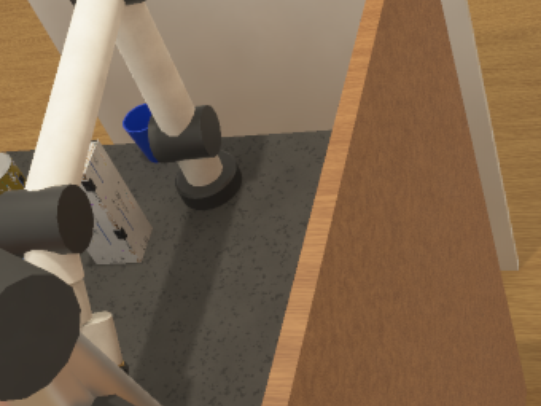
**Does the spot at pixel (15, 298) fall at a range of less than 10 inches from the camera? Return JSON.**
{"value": false}

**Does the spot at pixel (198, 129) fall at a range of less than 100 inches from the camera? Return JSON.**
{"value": true}

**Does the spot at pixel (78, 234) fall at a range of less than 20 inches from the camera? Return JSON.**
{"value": false}

